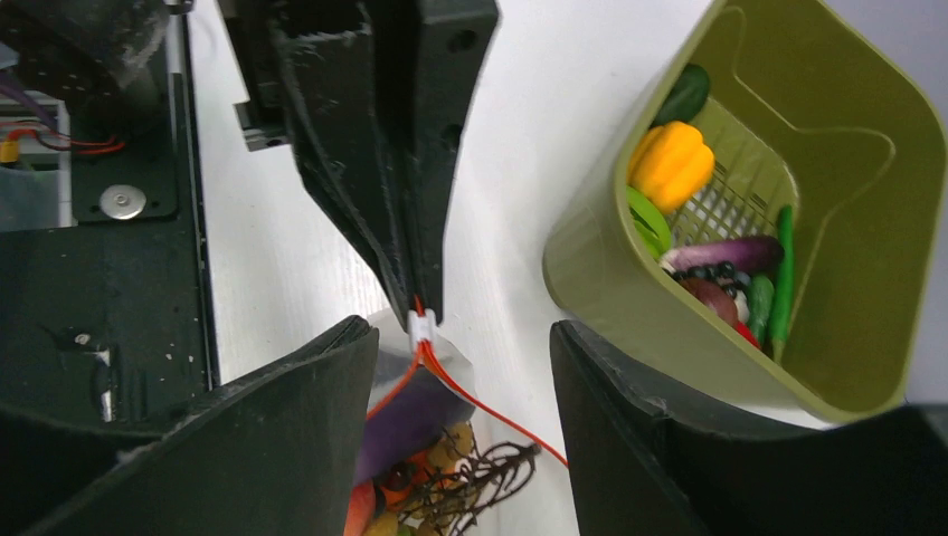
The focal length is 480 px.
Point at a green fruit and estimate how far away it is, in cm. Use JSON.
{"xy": [653, 229], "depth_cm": 44.8}
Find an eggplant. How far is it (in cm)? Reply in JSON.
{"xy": [751, 251], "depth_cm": 48.3}
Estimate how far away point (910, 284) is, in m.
0.400
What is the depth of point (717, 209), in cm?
54.6
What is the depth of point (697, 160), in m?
0.461
